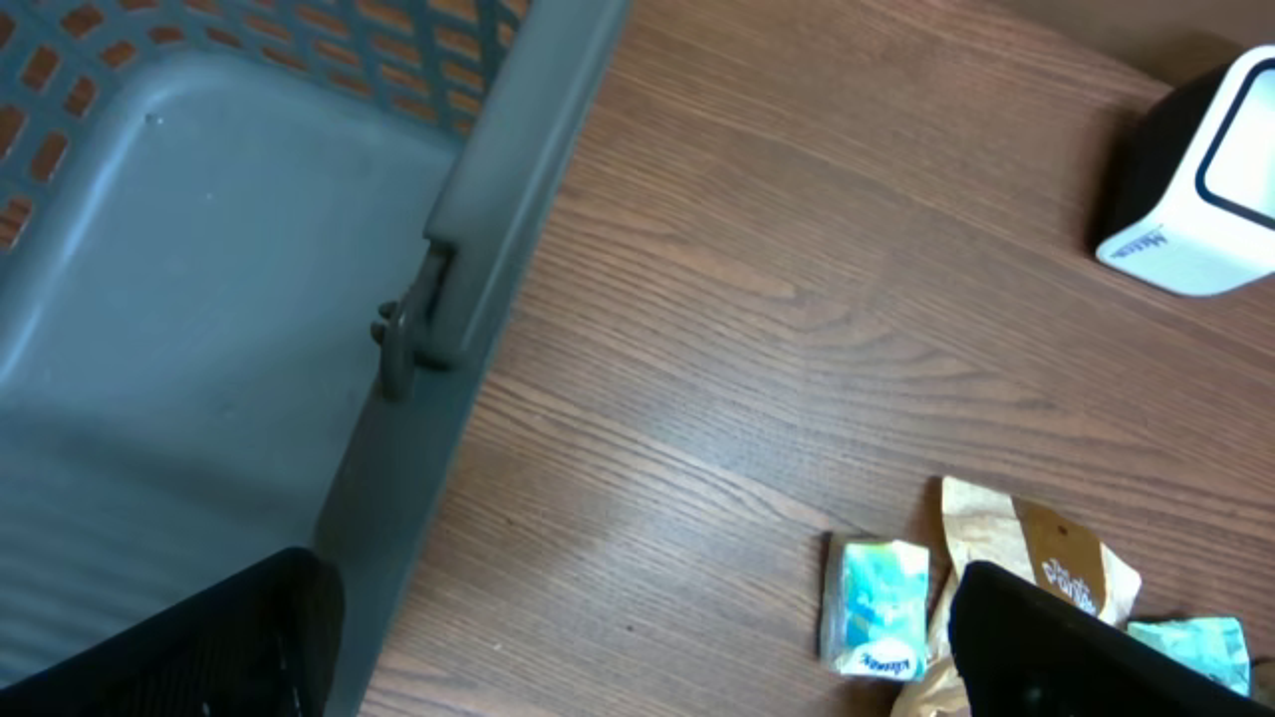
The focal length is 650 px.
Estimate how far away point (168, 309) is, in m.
0.332
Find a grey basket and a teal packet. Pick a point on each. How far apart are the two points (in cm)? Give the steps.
Grey basket: at (285, 158), depth ~ 35.0 cm
Teal packet: at (879, 570), depth ~ 35.5 cm
Offset in the image plane ~ 39.6 cm
Depth offset = 35.5 - 35.0 = 0.5 cm
Total distance = sqrt(offset in the image plane**2 + depth offset**2) = sqrt(39.6**2 + 0.5**2) = 39.6 cm
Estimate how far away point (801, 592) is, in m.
0.380
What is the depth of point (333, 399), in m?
0.337
